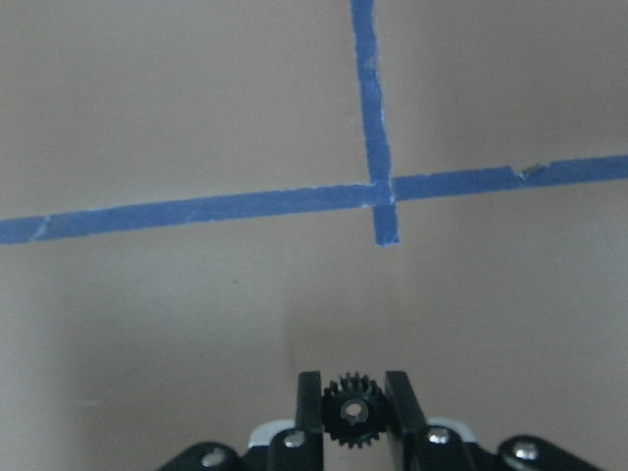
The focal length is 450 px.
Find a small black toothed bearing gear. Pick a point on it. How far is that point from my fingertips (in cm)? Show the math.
Where the fingertips would meet: pixel (351, 400), depth ≈ 16.0 cm
Small black toothed bearing gear: pixel (354, 401), depth ≈ 13.7 cm
Ahead = object depth - fingertip depth = 13.7 - 16.0 = -2.3 cm
Right of the fingertips ≈ -0.1 cm
Down from the fingertips ≈ -0.8 cm
Straight-line distance = √(ahead² + right² + down²) = √((-2.3)² + (-0.1)² + (-0.8)²) = 2.4 cm
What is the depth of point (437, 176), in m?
0.188
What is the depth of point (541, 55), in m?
0.187
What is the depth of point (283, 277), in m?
0.187
